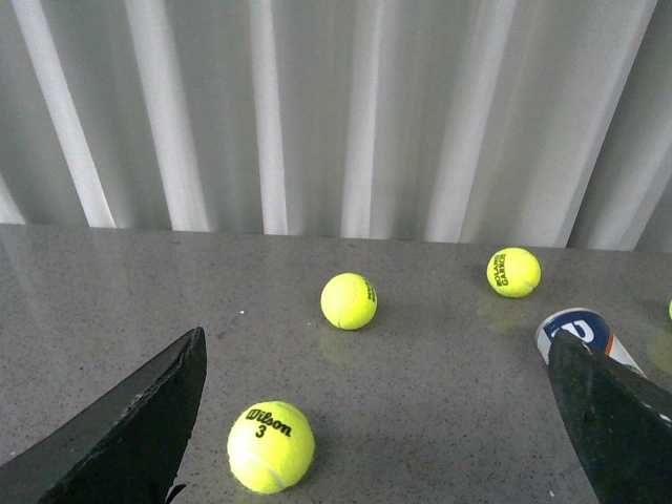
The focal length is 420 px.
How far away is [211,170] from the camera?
2.173 ft

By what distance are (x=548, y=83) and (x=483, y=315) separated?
34.7 centimetres

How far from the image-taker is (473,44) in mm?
556

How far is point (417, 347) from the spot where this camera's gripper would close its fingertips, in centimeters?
41.0

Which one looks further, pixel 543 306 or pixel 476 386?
pixel 543 306

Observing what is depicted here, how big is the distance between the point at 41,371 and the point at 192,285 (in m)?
0.20

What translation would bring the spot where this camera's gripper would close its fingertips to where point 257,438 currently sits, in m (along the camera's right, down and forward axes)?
(-0.067, 0.113, 0.209)

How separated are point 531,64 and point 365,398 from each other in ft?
1.66

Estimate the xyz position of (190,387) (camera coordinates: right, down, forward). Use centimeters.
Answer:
(-3.1, 2.8, 9.0)

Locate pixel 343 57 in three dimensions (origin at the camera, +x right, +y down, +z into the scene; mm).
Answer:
(11, -277, 575)

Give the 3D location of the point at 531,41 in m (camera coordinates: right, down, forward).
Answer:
(0.266, -0.294, 0.563)

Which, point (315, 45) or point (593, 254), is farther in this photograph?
point (593, 254)

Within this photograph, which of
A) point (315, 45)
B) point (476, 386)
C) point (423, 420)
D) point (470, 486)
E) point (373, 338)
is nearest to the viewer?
point (470, 486)

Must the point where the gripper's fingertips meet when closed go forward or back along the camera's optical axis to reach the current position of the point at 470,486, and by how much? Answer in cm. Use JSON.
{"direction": "forward", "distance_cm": 24.9}

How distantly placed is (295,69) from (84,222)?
1.505 ft

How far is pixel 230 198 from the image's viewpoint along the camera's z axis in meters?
0.71

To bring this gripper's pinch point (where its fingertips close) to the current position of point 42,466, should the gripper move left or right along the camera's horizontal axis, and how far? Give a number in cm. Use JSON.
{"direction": "left", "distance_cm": 5.1}

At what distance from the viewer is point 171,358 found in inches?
3.34

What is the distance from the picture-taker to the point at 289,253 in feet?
2.16

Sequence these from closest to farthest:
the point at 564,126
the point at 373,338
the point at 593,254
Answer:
the point at 373,338
the point at 564,126
the point at 593,254

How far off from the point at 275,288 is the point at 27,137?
18.33 inches

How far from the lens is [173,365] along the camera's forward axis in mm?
83

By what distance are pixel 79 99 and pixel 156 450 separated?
64.5 cm

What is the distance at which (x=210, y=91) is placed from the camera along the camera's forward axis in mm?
605

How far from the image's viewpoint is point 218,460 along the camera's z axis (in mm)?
358

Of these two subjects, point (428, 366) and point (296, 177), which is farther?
point (296, 177)

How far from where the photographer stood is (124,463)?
2.68 inches
